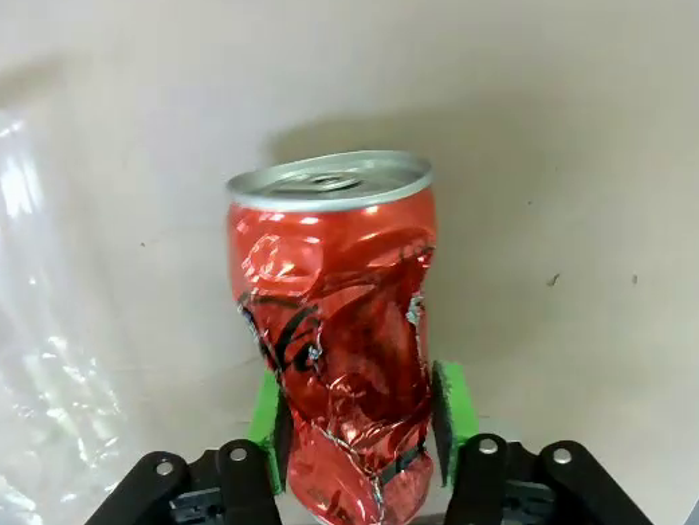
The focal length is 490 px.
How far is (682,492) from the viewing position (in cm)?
22.2

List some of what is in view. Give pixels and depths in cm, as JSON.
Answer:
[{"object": "red can", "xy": [336, 324], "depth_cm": 11.1}]

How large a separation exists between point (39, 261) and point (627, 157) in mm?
210

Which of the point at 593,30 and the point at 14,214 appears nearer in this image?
the point at 593,30

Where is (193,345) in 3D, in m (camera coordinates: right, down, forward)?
(-0.057, 0.031, 0.172)

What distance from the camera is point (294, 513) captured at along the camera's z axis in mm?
210

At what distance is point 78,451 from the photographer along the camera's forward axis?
0.671 feet

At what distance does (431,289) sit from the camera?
0.160 metres

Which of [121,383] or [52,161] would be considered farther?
[121,383]

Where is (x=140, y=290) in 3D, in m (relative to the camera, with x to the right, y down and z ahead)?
(-0.074, 0.010, 0.162)

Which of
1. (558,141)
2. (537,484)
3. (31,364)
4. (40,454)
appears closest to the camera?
(537,484)

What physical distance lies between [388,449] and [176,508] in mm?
60

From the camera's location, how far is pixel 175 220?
150 millimetres

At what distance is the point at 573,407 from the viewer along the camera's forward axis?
0.185m

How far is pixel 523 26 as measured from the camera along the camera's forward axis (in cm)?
12.1

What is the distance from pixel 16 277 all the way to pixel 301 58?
0.449 feet

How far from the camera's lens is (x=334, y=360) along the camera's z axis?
0.115 meters

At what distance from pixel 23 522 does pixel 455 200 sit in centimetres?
34.4
